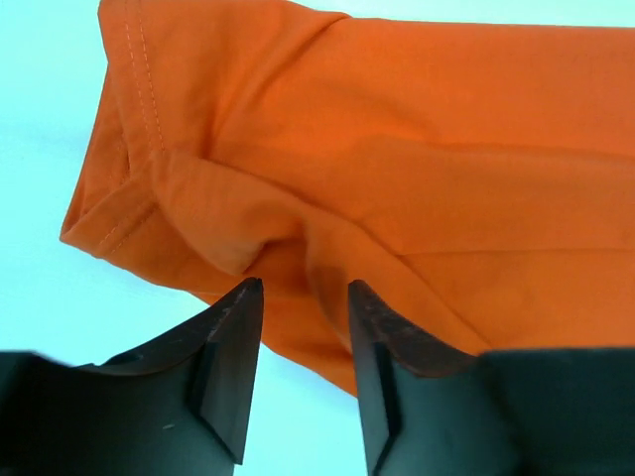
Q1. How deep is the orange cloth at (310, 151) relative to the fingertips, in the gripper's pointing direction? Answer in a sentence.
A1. Ignoring sideways offset, the orange cloth at (310, 151) is ahead of the fingertips along the gripper's pointing direction by 69 mm.

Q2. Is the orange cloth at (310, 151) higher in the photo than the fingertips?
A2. Yes.

